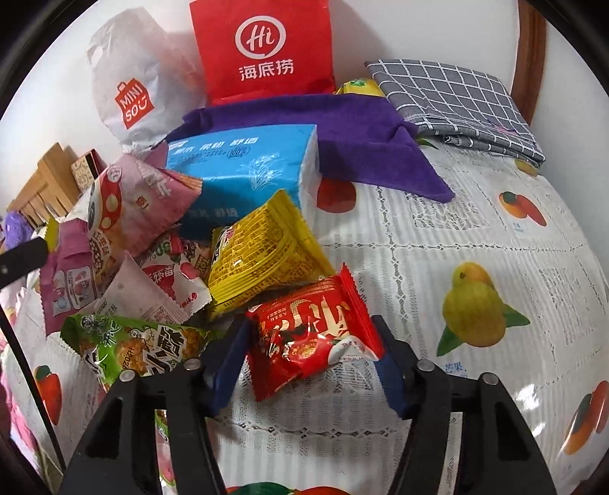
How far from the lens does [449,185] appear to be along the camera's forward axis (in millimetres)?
204

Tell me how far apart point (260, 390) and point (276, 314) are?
0.038 m

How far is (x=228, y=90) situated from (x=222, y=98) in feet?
0.067

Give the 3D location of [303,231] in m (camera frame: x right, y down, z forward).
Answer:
(-0.003, -0.013, 0.109)

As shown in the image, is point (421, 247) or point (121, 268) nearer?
point (121, 268)

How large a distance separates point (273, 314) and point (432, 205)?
166 millimetres

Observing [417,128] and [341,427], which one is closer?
[341,427]

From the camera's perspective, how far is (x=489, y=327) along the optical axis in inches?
4.48

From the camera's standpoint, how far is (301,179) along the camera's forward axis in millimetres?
133

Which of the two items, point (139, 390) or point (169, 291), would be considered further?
point (169, 291)

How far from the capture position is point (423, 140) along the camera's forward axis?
0.261 meters

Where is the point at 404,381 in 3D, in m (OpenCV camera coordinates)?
(0.031, 0.040, 0.065)

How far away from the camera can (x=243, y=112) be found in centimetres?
34.1

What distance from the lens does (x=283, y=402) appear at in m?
0.101

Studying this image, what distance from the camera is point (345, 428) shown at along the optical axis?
92 millimetres

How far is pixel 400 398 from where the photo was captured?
0.063m

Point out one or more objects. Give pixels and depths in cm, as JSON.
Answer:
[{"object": "green packet", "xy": [137, 347], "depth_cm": 7.8}, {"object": "red packet", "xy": [308, 335], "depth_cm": 9.8}, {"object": "yellow packet", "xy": [263, 251], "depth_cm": 10.4}]

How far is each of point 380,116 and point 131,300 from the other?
1.119ft
